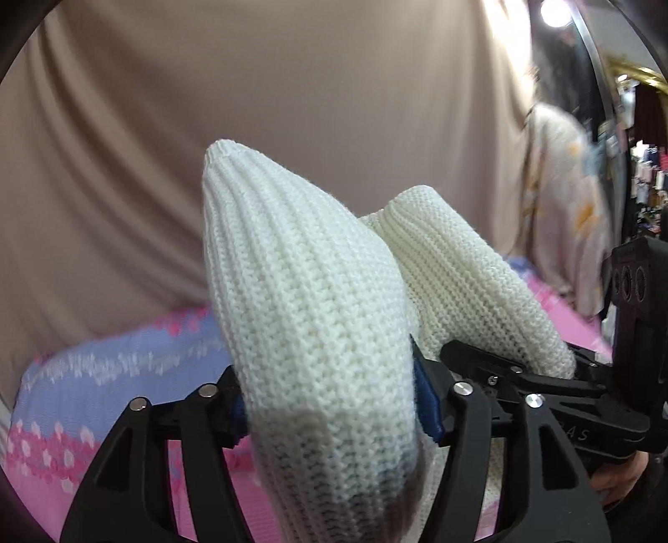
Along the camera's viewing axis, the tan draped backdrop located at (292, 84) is 29 cm out.
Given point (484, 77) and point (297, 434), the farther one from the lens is point (484, 77).
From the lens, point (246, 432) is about 7 cm away.
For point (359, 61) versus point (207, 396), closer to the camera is point (207, 396).
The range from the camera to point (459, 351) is 12 cm.
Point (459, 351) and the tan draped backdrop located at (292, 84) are 38 cm apart.
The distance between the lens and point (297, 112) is 33 cm.
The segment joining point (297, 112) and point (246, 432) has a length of 39 cm.
